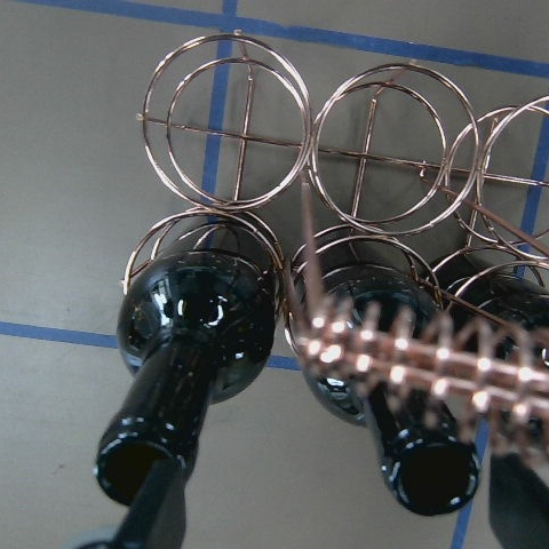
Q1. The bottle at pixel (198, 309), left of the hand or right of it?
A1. left

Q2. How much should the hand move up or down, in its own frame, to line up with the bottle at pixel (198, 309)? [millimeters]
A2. up by 37

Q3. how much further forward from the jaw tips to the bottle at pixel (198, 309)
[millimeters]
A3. 63

